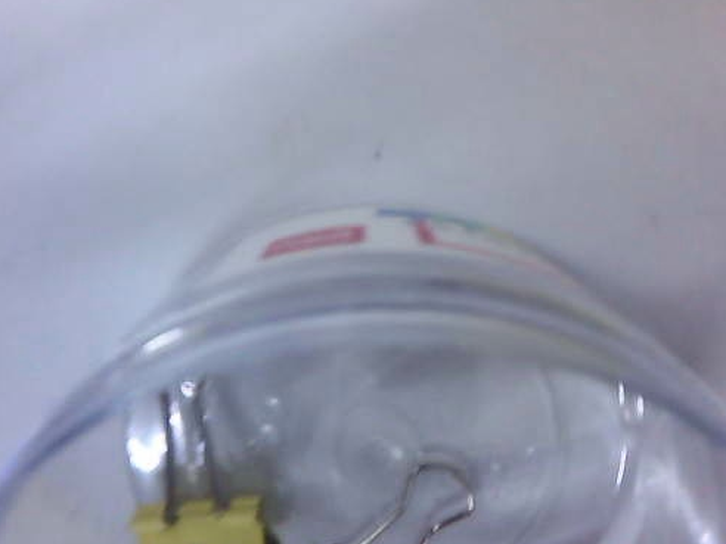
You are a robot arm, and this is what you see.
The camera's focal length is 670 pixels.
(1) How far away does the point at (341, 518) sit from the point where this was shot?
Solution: 0.130 metres.
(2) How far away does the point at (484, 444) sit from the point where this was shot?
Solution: 0.126 metres.
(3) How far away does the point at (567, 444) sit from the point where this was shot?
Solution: 0.127 metres.
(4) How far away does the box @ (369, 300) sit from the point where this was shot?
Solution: 0.119 metres.
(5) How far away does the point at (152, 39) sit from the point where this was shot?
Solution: 0.115 metres.
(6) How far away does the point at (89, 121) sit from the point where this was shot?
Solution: 0.118 metres.
